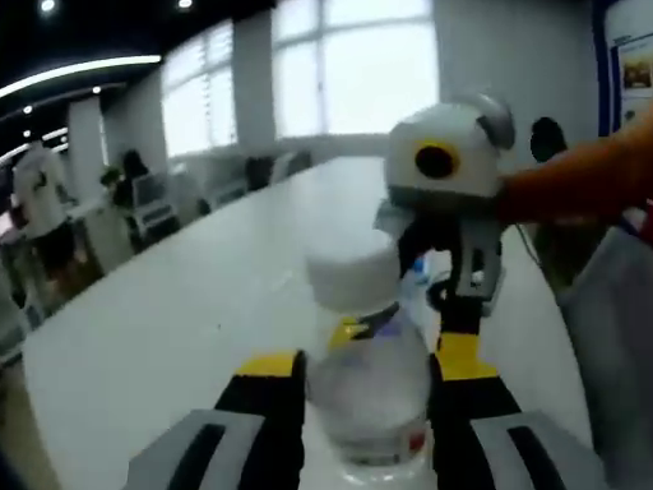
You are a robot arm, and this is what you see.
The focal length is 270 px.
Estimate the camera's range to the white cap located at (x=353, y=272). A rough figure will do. about 8 centimetres
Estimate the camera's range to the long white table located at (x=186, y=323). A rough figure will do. about 47 centimetres
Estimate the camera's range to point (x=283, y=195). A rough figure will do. about 123 centimetres
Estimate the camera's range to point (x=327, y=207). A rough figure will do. about 101 centimetres
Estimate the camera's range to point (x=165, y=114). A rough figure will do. about 356 centimetres
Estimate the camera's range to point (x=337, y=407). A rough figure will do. about 9 centimetres
